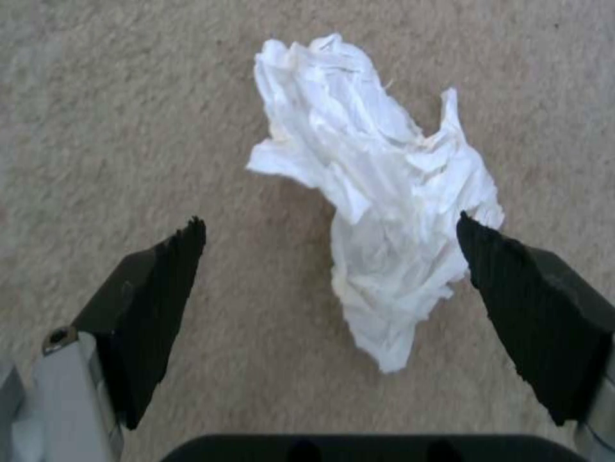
Q: What's the camera's distance to the crumpled white tissue near x=378, y=185 in cm?
A: 11.6 centimeters.
Q: what is distance of the surface at x=225, y=113 to the camera
I need it in cm.
A: 13.9 centimeters.
Q: What's the z-distance of the surface at x=403, y=283 from the camera in cm?
A: 11.9 centimeters.
Q: Using depth, how far is the surface at x=188, y=165 from the surface at x=225, y=113 in cm?
A: 2.4 centimeters.
Q: what is distance of the surface at x=88, y=21 to the camera
I need it in cm.
A: 13.9 centimeters.
Q: Which is closer: the surface at x=168, y=251, the surface at x=391, y=41?
A: The surface at x=168, y=251.
Q: Please estimate how far the crumpled white tissue near x=378, y=185 lies from the surface at x=594, y=348. I need it in cm.
A: 6.8 centimeters.
